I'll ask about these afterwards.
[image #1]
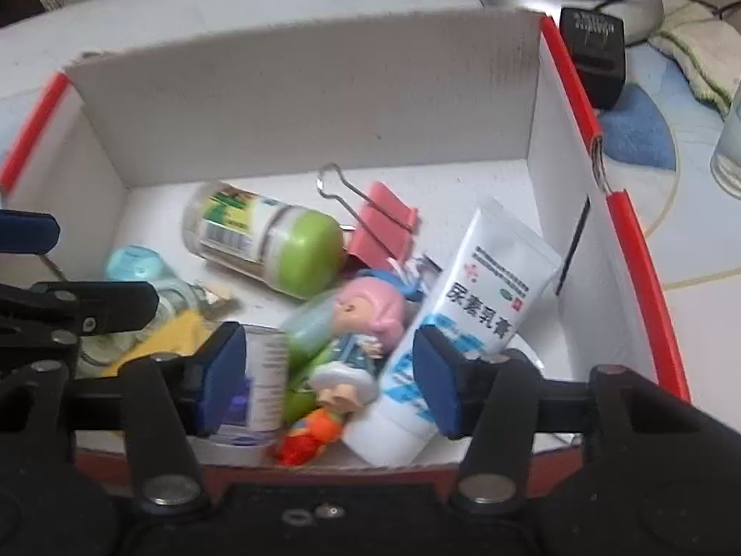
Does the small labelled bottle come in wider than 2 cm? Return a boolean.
True

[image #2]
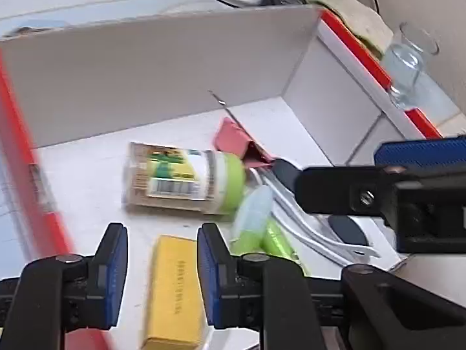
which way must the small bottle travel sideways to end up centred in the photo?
Right.

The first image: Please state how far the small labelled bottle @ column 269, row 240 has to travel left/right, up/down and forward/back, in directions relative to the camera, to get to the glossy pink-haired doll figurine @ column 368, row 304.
4.6 cm to the right, then 2.5 cm down, then 3.6 cm back.

